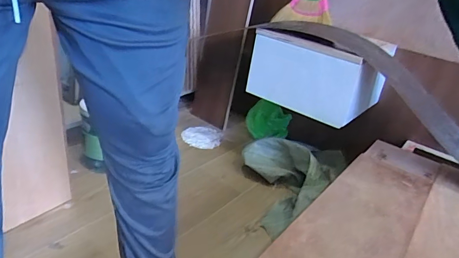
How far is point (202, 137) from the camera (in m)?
1.550
